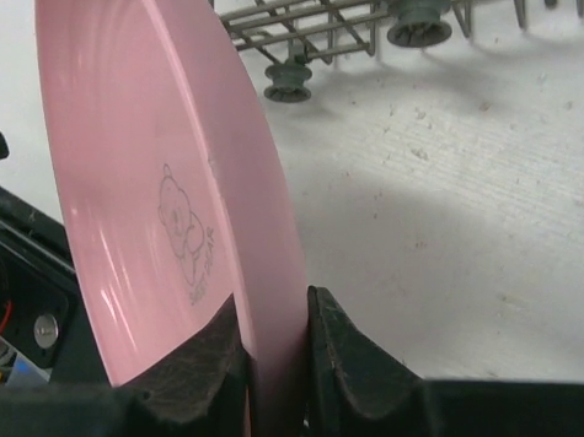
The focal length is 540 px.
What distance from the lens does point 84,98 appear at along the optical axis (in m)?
0.223

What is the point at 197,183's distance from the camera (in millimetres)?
169

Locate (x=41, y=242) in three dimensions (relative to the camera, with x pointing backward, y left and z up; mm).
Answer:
(-477, 225, -22)

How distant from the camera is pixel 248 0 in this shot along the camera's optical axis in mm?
391

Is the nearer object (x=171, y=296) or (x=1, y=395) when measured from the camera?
(x=1, y=395)

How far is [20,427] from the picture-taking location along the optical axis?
31 mm

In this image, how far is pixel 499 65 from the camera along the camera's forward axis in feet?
0.997

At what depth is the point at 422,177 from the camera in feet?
1.047

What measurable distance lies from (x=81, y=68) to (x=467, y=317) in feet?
0.765

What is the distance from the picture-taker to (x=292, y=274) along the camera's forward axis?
0.105m

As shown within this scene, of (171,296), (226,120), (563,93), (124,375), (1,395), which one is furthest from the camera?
(563,93)

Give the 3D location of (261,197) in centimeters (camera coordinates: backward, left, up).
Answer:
(-10.3, 0.6, 0.4)

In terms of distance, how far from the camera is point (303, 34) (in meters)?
0.302

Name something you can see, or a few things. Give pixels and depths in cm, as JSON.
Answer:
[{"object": "plate", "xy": [170, 193], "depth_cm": 19.0}]

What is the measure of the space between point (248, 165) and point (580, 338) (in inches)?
9.51

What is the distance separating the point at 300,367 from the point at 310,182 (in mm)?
253

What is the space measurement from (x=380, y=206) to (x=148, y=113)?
6.99 inches

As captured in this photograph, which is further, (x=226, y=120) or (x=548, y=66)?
(x=548, y=66)
